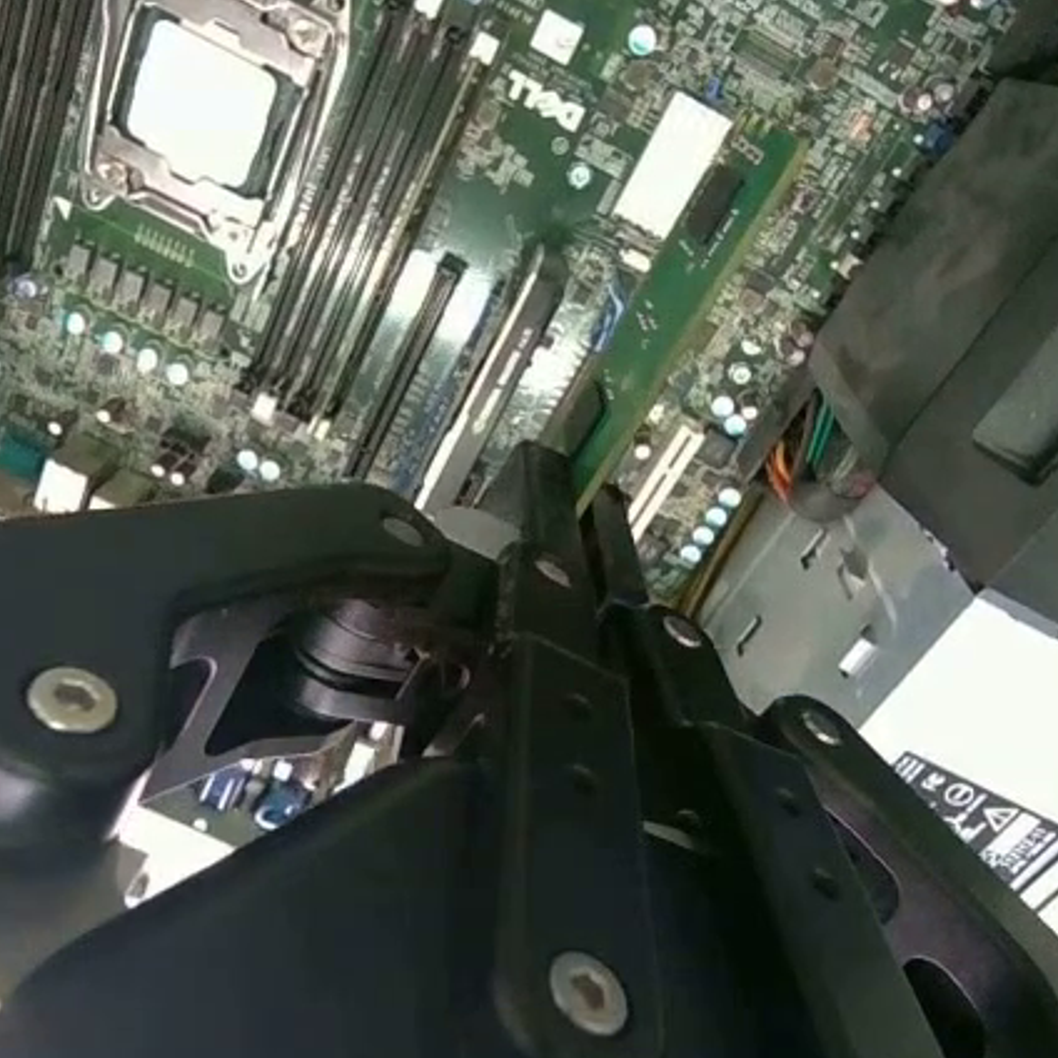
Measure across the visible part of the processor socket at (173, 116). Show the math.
Real size ≈ 7.7 cm
Edges: (92, 104), (319, 139)
Apparent size = √((319 − 92)² + (139 − 104)²) = 230 px
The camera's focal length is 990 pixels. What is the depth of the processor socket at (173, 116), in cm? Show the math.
Depth = focal length × real size / apparent size = 990 × 7.7 / 230 = 33.1 cm
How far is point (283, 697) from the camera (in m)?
0.11
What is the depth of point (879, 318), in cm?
27.8
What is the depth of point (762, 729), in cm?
11.8
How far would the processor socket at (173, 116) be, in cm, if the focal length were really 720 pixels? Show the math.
Depth = focal length × real size / apparent size = 720 × 7.7 / 230 = 24.1 cm
